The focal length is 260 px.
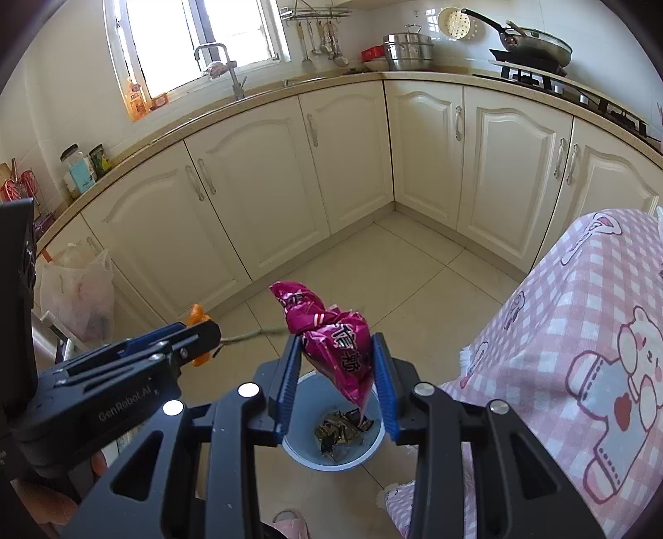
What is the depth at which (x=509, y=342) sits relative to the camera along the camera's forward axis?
239 millimetres

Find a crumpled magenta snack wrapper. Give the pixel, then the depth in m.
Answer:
(340, 353), 0.110 m

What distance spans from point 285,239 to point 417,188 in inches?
26.87

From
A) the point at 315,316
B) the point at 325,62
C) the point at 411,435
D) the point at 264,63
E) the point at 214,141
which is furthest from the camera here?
the point at 325,62

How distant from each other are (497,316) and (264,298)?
3.148 feet

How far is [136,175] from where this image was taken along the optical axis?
1.870 feet

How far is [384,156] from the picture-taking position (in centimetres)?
114.0

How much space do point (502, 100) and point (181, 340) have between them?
0.975 metres

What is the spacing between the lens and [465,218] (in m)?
1.012

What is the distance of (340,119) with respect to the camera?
0.893m

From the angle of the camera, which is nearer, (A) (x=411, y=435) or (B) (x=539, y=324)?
(A) (x=411, y=435)

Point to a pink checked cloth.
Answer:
(580,332)

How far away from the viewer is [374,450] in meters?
0.427

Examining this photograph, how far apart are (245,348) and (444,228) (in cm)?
106.2

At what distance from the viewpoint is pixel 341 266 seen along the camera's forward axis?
46.27 inches

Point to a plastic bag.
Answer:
(79, 290)

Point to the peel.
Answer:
(195,312)

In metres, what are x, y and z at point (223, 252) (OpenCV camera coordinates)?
(-0.431, -0.098, 0.933)

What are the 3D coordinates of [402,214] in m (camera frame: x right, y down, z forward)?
(0.383, -0.352, 1.370)

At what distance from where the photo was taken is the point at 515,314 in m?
0.255

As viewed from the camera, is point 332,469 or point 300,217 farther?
point 300,217
